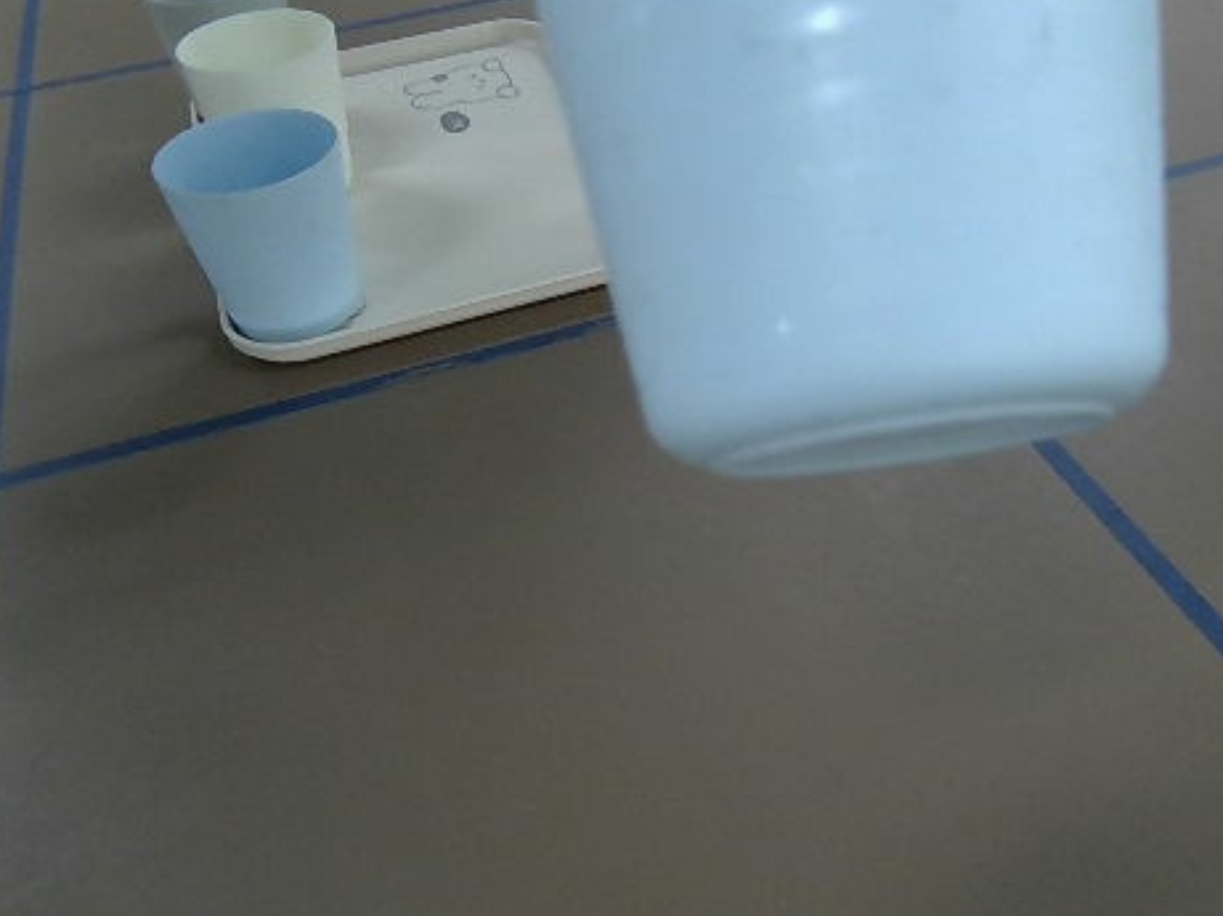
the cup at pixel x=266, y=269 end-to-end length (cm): 10.0
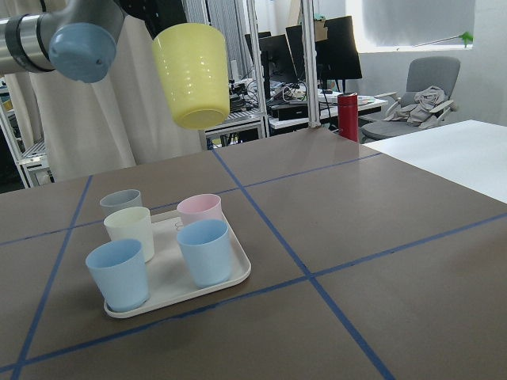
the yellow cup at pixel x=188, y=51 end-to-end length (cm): 11.9
